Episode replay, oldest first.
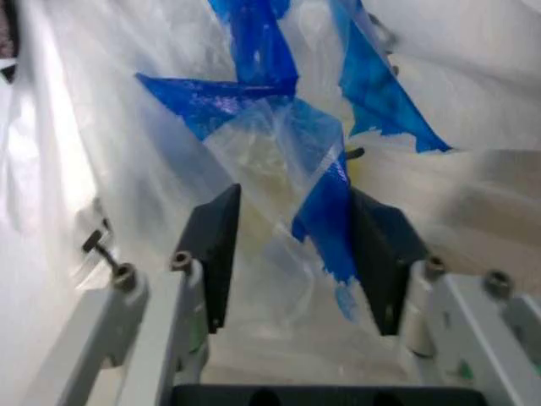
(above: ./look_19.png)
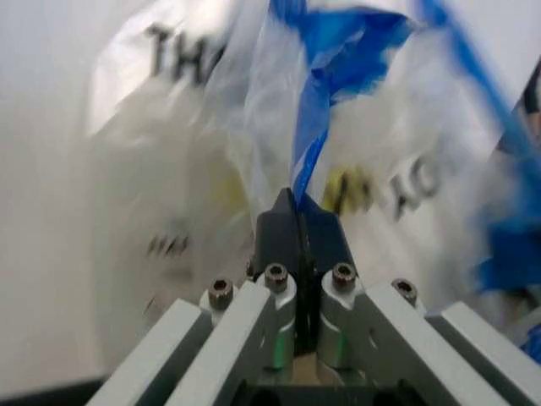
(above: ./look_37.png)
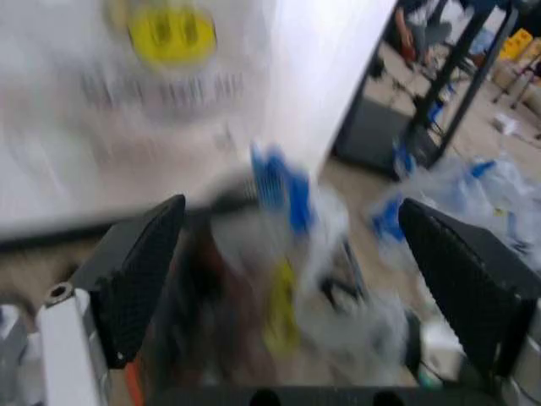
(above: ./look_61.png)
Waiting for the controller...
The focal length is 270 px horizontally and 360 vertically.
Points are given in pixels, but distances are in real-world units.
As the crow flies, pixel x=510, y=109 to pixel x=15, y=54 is 424 centimeters.
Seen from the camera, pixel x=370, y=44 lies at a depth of 63 centimeters.
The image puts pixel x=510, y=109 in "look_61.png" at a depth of 314 centimeters.
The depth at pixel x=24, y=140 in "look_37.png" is 28 centimeters.
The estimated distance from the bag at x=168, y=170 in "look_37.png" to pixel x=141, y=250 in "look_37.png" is 8 centimeters.
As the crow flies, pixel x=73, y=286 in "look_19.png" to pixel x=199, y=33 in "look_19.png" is 18 centimeters.
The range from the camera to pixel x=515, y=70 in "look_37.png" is 48 centimeters.
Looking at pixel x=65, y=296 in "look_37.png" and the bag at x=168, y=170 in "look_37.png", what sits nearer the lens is the bag at x=168, y=170 in "look_37.png".
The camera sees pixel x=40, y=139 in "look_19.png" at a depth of 19 centimeters.
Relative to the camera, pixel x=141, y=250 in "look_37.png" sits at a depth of 30 centimeters.
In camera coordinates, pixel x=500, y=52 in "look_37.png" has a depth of 45 centimeters.
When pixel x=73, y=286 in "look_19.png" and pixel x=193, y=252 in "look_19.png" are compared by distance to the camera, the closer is pixel x=193, y=252 in "look_19.png".
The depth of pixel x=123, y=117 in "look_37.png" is 26 centimeters.
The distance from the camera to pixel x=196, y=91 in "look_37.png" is 26 centimeters.
